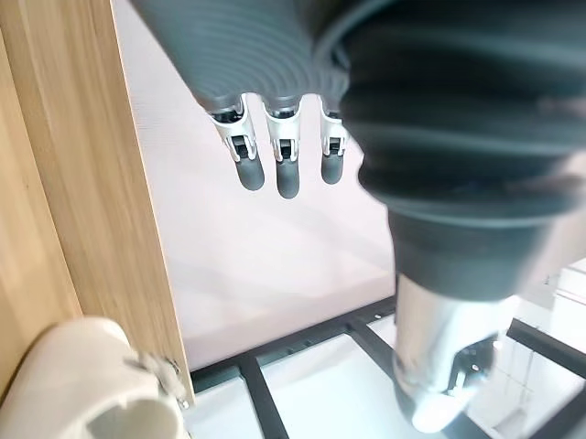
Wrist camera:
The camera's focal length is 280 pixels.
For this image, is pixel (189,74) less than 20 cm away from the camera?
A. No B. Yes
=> B
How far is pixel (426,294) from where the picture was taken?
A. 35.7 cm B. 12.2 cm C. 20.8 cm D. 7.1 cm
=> D
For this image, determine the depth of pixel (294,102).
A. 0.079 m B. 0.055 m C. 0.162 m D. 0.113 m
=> A
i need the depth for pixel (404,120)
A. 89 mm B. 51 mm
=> B
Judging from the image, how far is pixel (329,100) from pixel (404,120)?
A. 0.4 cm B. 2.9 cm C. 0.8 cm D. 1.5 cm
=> B
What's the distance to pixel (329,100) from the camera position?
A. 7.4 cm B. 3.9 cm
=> A
